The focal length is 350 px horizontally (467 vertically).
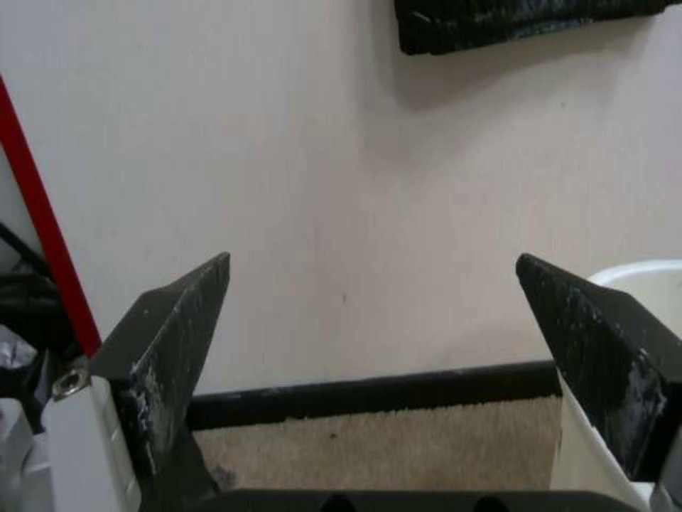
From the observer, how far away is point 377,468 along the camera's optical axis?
1.582 feet

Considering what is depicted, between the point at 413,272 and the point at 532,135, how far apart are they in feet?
0.62

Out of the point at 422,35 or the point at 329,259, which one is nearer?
the point at 422,35

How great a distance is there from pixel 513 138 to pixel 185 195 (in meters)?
0.41

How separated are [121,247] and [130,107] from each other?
0.481ft

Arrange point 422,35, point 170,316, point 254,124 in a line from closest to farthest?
1. point 170,316
2. point 422,35
3. point 254,124

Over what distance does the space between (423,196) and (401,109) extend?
85 millimetres

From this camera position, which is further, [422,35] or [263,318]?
[263,318]

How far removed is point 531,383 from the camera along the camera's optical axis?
52.0 centimetres

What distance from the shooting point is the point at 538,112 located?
39.6cm

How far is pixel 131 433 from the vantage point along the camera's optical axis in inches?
2.91

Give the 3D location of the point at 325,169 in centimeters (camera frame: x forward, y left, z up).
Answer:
(42.3, 2.0, 8.1)

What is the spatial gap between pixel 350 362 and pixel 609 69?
420 mm

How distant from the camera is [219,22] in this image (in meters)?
0.37

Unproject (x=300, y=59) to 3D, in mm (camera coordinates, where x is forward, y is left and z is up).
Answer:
(381, 46, 165)

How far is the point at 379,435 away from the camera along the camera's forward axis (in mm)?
517

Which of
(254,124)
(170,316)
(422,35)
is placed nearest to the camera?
(170,316)

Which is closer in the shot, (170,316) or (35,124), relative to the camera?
(170,316)

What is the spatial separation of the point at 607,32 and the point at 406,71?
216 mm

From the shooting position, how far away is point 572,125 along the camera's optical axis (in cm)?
40.0

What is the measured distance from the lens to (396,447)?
19.74 inches

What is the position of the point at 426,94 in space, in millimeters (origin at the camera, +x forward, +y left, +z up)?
(392, -97, 139)

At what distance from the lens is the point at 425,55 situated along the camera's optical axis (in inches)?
14.89
